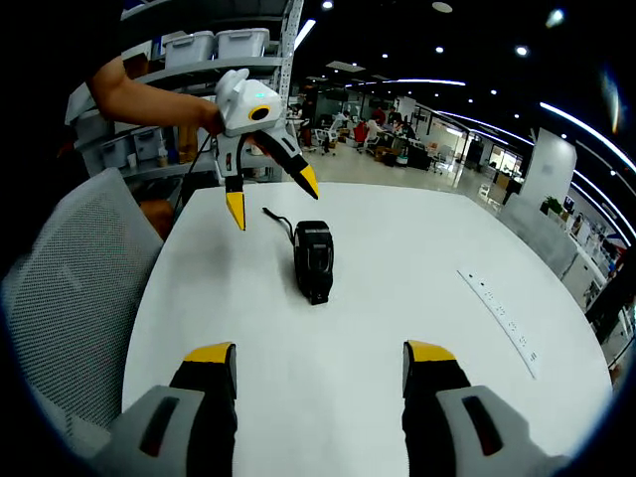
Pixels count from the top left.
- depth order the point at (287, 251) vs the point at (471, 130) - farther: the point at (471, 130)
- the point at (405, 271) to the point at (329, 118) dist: 542.2 cm
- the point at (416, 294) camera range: 31.1 cm
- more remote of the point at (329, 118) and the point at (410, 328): the point at (329, 118)
